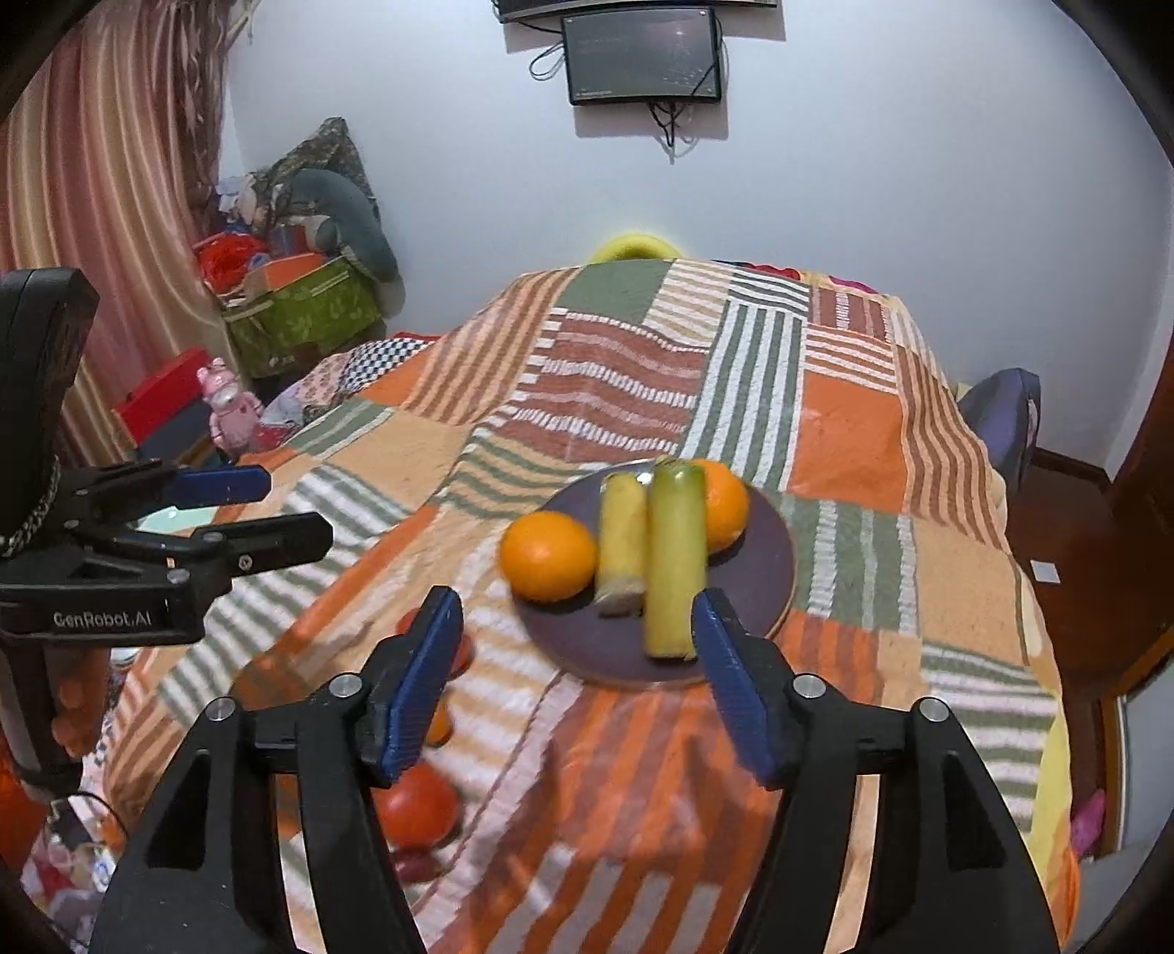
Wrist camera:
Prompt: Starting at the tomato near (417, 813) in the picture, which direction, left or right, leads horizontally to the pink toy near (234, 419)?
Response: Left

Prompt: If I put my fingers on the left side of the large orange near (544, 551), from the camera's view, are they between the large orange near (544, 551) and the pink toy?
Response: Yes

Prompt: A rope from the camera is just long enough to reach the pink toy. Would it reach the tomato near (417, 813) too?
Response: Yes

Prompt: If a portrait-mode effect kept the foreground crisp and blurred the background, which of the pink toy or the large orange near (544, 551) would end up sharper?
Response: The large orange

